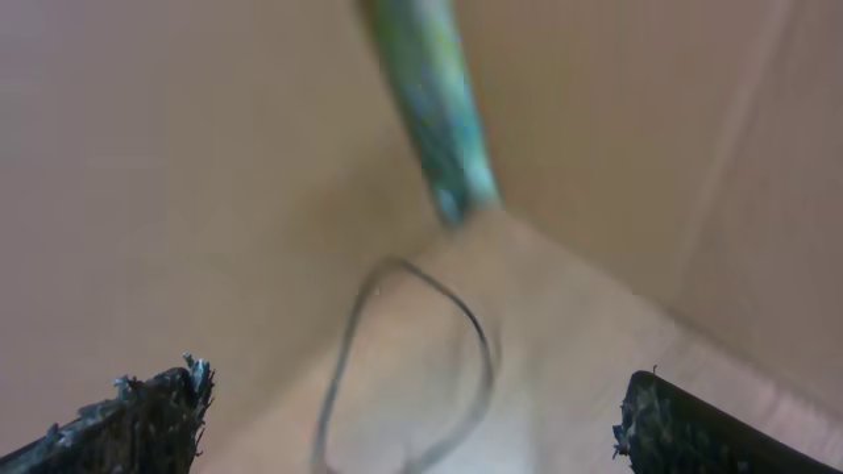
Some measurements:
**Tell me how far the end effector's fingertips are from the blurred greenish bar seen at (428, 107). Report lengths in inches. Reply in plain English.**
Right now, the blurred greenish bar seen at (428, 107) is 13.5 in from the gripper tips.

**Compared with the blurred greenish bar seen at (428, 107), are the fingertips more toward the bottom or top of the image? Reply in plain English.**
The fingertips are nearer the bottom of the image than the blurred greenish bar seen at (428, 107).

